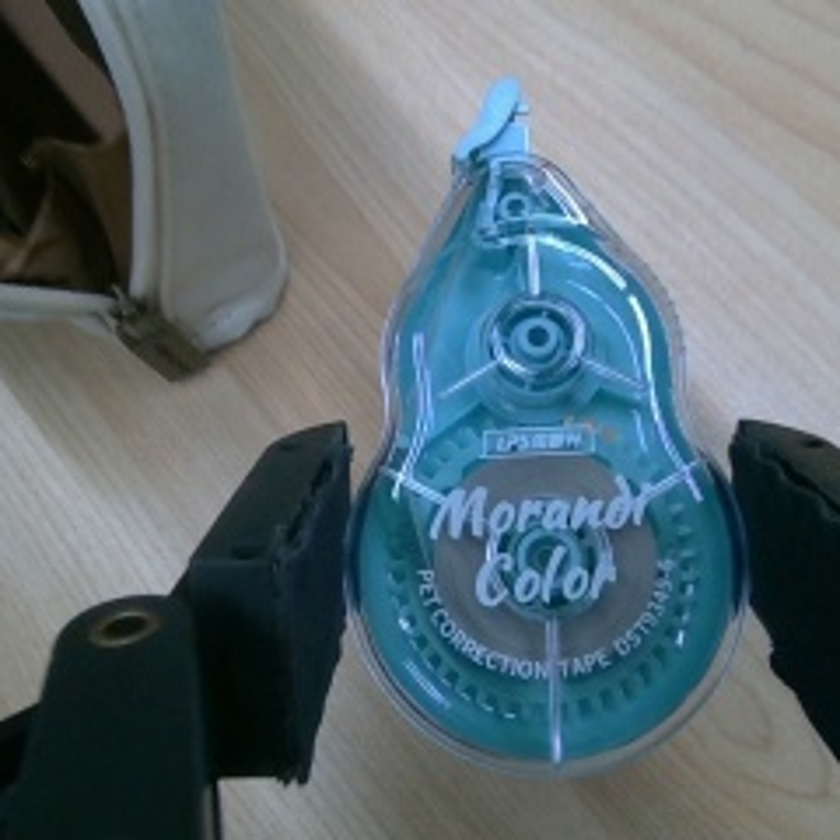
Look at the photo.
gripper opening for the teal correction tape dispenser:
37 millimetres
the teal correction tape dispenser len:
63 millimetres
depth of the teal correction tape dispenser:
82 millimetres
